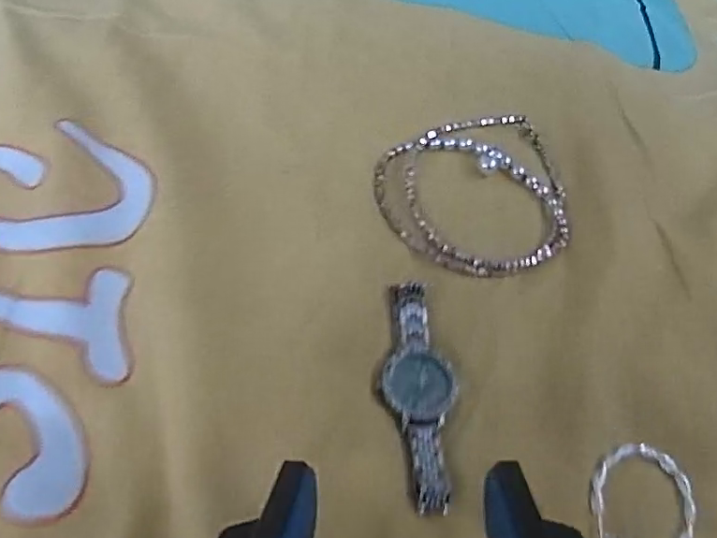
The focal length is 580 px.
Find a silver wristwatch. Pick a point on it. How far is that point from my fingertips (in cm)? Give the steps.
Where the fingertips would meet: at (400, 478), depth: about 13.1 cm
Silver wristwatch: at (417, 383), depth: about 16.9 cm
Ahead = object depth - fingertip depth = 16.9 - 13.1 = 3.8 cm
Right of the fingertips: about 0.5 cm
Down from the fingertips: about -1.9 cm
Total distance = sqrt(ahead^2 + right^2 + down^2) = sqrt(3.8^2 + 0.5^2 + (-1.9)^2) = 4.3 cm
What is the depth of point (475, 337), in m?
0.180
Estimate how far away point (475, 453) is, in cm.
16.1
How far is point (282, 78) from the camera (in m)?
0.222
